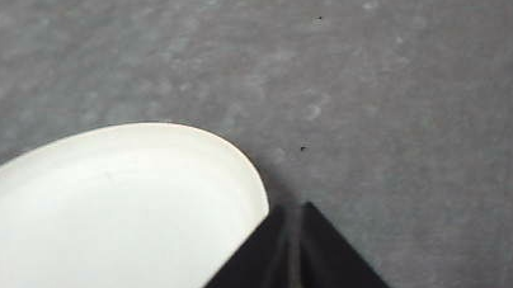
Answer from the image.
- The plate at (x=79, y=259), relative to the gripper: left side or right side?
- left
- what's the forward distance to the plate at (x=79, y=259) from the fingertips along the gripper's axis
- 5.5 in
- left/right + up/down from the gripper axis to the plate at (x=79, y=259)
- left: 4.3 in / down: 4.7 in
